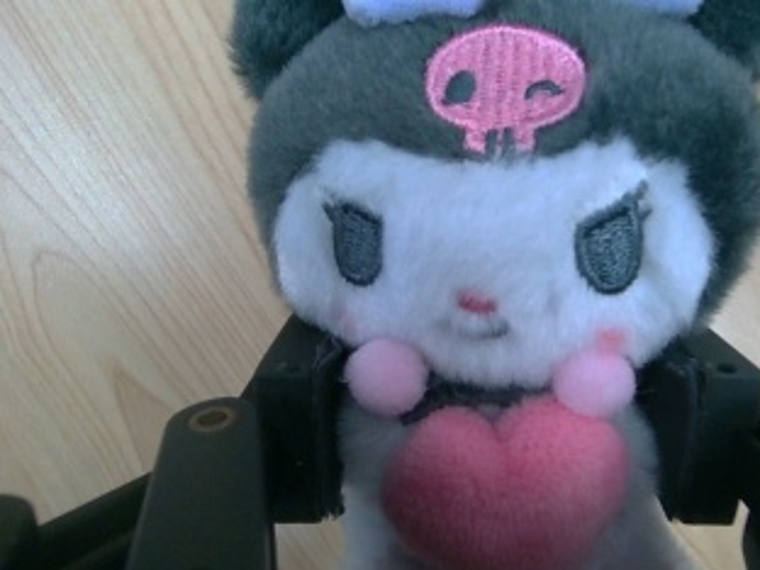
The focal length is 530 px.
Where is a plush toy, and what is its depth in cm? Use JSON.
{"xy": [588, 261], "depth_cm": 6.8}
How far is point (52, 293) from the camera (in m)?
0.16
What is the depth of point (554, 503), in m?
0.07
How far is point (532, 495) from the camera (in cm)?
6.6
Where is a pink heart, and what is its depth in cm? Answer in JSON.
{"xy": [503, 490], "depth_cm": 6.7}
